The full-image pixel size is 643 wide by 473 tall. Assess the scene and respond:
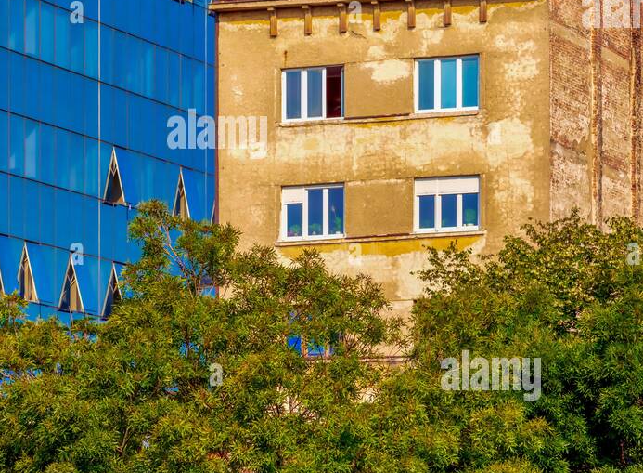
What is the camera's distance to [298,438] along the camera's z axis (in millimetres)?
56482

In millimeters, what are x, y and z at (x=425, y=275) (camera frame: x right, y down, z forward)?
(2783, 1043, 70084)

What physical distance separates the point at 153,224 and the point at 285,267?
332 centimetres

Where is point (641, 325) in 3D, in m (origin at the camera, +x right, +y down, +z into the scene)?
(7.31, 2.03, 60.00)

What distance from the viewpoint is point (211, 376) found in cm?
5847

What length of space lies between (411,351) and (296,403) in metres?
5.16

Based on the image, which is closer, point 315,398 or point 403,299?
point 315,398

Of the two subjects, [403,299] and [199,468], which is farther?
[403,299]

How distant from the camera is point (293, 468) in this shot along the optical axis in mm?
54801

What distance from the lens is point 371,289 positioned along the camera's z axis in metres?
62.8

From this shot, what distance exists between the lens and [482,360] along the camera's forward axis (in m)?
59.8

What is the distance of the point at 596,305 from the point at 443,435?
7827 millimetres

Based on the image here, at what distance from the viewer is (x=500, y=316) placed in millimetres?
61400

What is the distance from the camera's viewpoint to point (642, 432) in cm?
5860

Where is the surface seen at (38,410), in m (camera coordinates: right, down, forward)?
(-6.19, 3.80, 56.93)

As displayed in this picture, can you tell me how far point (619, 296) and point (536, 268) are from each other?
13.9 feet

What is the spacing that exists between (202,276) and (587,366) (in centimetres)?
957

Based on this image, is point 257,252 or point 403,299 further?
point 403,299

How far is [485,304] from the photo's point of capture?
2424 inches

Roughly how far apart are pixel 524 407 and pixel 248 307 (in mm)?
6865

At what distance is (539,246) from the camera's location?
72198 millimetres
